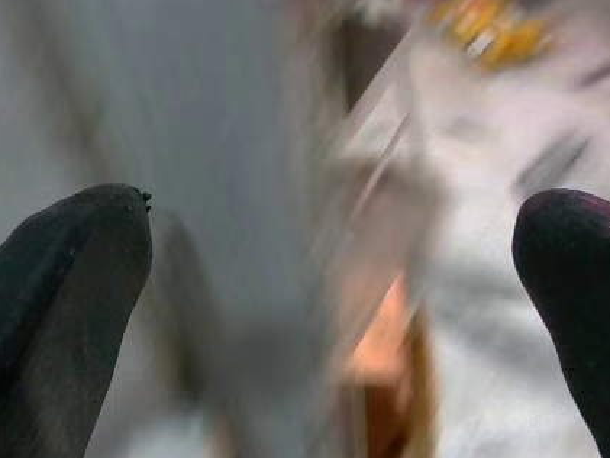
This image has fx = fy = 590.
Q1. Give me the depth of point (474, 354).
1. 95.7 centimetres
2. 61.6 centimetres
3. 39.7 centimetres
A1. 1

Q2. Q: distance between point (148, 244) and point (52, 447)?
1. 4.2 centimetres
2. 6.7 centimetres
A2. 1

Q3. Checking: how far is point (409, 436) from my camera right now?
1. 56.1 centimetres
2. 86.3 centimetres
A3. 2

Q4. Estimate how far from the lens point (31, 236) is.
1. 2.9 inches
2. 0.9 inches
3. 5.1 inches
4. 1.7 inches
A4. 1

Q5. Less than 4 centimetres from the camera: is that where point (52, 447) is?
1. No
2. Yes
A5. 1

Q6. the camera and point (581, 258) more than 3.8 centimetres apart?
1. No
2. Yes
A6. 2

